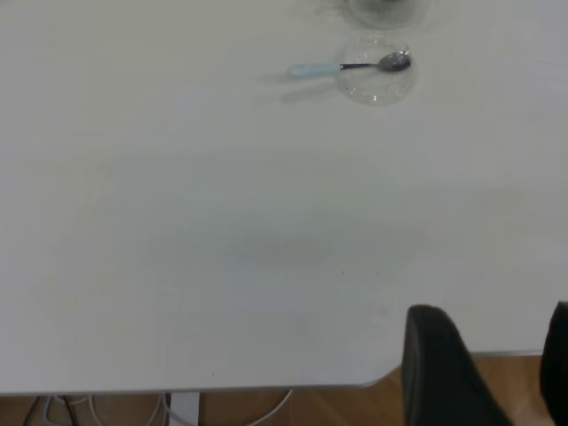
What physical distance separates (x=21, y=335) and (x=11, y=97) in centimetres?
25.3

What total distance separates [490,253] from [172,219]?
293 mm

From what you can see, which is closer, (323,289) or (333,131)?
(323,289)

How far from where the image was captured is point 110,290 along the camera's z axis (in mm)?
478

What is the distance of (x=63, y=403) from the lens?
3.646 feet

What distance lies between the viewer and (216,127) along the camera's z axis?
0.551 metres

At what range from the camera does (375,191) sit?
20.55 inches

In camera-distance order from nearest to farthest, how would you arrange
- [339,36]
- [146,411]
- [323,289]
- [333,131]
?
[323,289] < [333,131] < [339,36] < [146,411]

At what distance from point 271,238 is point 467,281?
0.588 feet

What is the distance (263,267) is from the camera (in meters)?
0.488

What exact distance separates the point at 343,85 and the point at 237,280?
0.240 m

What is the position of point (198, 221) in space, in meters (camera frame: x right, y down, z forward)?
(-0.086, 0.002, 0.507)

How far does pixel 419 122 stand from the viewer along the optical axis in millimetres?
557

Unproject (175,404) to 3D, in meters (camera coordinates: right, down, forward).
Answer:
(-0.225, 0.363, 1.072)

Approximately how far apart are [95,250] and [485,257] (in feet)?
1.154

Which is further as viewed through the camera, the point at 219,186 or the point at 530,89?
the point at 530,89

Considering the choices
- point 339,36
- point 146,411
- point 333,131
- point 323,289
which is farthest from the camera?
point 146,411

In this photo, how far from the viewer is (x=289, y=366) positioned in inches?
17.82

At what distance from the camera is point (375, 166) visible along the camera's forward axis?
0.534 metres

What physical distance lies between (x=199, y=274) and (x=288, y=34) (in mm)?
293

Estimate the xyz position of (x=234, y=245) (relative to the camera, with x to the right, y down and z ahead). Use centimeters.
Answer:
(-5.1, 2.4, 49.7)

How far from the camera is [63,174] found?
52.6cm

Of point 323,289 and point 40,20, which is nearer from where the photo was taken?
point 323,289
